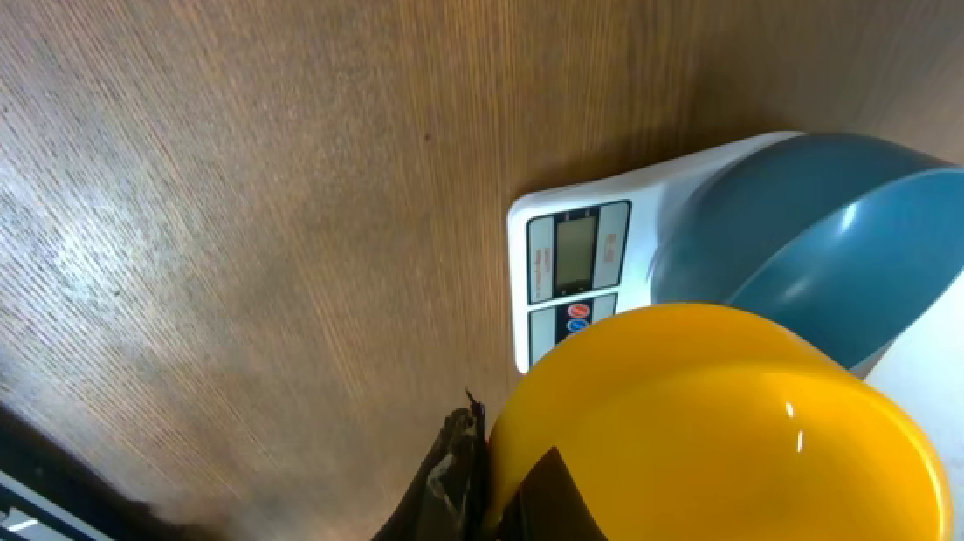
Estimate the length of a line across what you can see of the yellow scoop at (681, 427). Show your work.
Physical span ≈ 6.9 cm
Edge pixels: (495, 426), (920, 430)
Span in pixels = √((920 − 495)² + (430 − 426)²) = 425 px
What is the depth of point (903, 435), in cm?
9.1
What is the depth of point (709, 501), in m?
0.106
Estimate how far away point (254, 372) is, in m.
0.307
